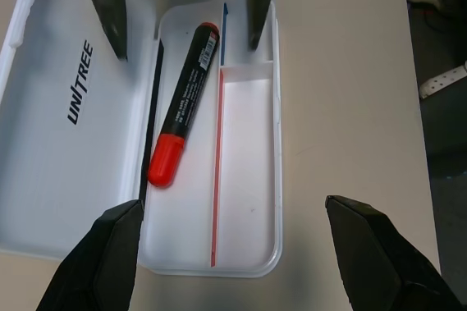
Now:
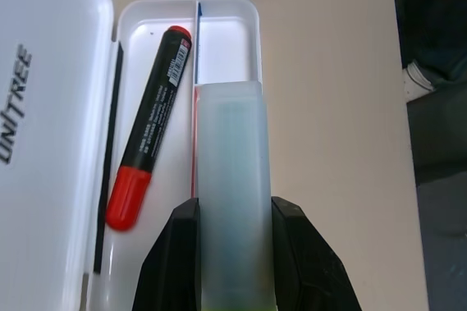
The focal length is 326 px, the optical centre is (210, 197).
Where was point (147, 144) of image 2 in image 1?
[181, 116]
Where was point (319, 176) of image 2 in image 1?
[333, 136]
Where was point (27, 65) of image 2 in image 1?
[89, 55]
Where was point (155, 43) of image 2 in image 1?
[189, 39]
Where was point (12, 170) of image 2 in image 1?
[78, 129]
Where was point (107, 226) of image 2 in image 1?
[149, 184]
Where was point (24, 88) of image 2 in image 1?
[87, 71]
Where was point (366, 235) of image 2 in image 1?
[377, 184]
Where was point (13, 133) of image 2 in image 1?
[79, 102]
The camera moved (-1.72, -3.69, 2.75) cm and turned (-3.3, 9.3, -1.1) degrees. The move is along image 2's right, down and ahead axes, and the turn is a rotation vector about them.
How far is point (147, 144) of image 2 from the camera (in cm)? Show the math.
In image 1: (181, 116)
Lens distortion: small
Without the rotation = (181, 116) rotated by (3.3, -9.3, 1.1) degrees = (127, 92)
Disparity in y = 92 − 144 = -52 px
Pixels from centre = 92 − 197 = -105 px
Depth = (focal length × move down − pixels from centre × move ahead) / disparity = (326 × (-3.69) − (-105) × 2.75) / (-52) = (-1202.94 − (-288.75)) / (-52) = -914.19 / (-52) = 17.6 cm
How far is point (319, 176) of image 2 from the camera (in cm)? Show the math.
In image 1: (333, 136)
Lens distortion: small
Without the rotation = (333, 136) rotated by (3.3, -9.3, 1.1) degrees = (278, 121)
Disparity in y = 121 − 176 = -55 px
Pixels from centre = 121 − 197 = -76 px
Depth = (focal length × move down − pixels from centre × move ahead) / disparity = (326 × (-3.69) − (-76) × 2.75) / (-55) = (-1202.94 − (-209)) / (-55) = -993.94 / (-55) = 18.1 cm
